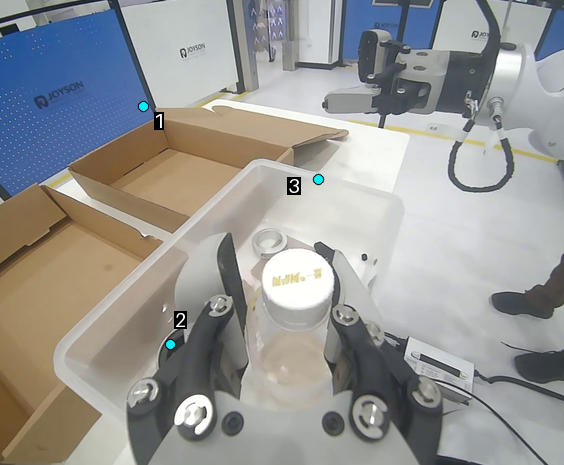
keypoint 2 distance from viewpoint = 18 centimetres
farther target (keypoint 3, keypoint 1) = keypoint 1
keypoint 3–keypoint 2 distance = 23 centimetres
